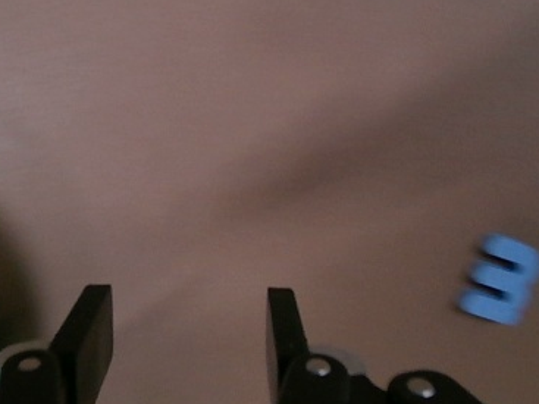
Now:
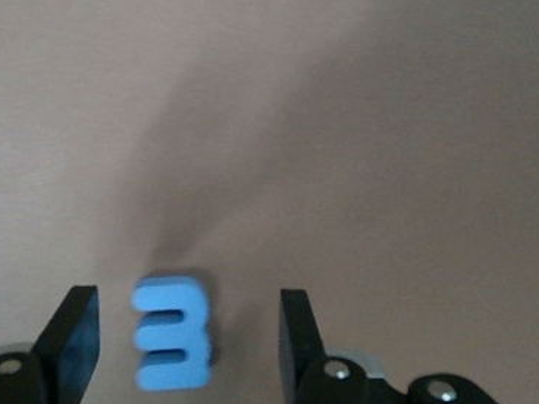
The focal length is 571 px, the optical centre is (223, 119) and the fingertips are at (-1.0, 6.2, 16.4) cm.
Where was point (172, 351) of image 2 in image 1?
[499, 291]
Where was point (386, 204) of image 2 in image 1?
out of view
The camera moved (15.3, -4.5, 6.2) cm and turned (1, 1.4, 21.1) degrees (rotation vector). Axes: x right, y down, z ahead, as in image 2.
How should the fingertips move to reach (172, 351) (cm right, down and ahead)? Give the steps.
In image 1: (499, 291)
Lens distortion: small
With the camera's turn undone = (499, 291) rotated by (-1, -1.4, -21.1) degrees = (528, 192)
Parallax in x = 528 − 172 = 356 px
Pixels from centre = 528 − 223 = 305 px
Depth = (focal length × move right − pixels from centre × move ahead) ÷ parallax = (571 × 15.3 − 305 × 6.2) ÷ 356 = (8736.3 − 1891) ÷ 356 = 6845.3 ÷ 356 = 19.2 cm
Right of the camera = (x − centre x) × depth ÷ focal length = (172 − 223) × 19.2 ÷ 571 = -1.7 cm
Down from the camera = (y − centre y) × depth ÷ focal length = (351 − 119) × 19.2 ÷ 571 = 7.8 cm
Offset = (right, down, depth) − fingertips = (-1.7, 7.8, 19.2) − (-1.0, 6.2, 16.4) = (-0.7, 1.6, 2.8) cm
Between the fingers? no
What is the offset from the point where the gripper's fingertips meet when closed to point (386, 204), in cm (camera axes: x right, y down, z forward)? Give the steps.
In image 1: out of view, so can't triangulate
Estimated depth ≈ 19.4 cm
Right of the camera = (x − centre x) × depth ÷ focal length = (386 − 223) × 19.4 ÷ 571 = 5.5 cm
Down from the camera = (y − centre y) × depth ÷ focal length = (204 − 119) × 19.4 ÷ 571 = 2.9 cm
Offset = (right, down, depth) − fingertips = (5.5, 2.9, 19.4) − (-1.0, 6.2, 16.4) = (6.5, -3.3, 3.0) cm
Between the fingers? no
